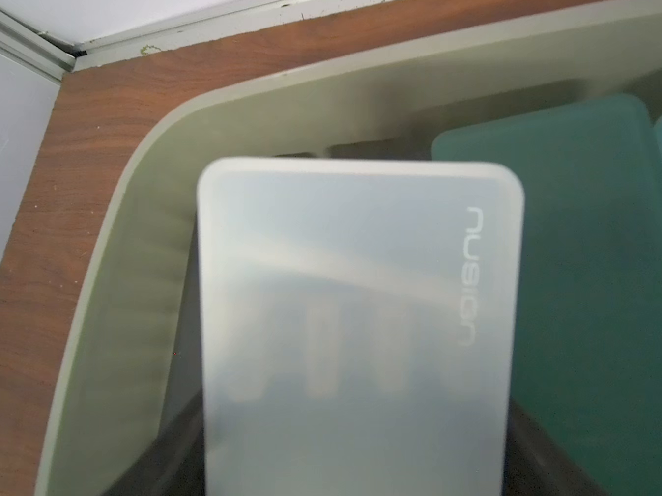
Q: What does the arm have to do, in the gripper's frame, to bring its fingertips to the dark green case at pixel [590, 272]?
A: right 8.0 cm; up 2.5 cm; forward 2.3 cm
